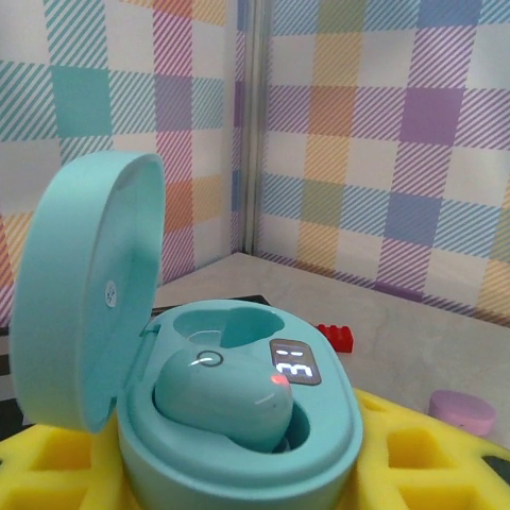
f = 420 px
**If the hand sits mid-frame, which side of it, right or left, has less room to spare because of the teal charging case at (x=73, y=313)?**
left

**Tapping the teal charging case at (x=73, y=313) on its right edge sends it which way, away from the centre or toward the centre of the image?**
away from the centre

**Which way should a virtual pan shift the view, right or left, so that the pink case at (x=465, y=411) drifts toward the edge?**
left

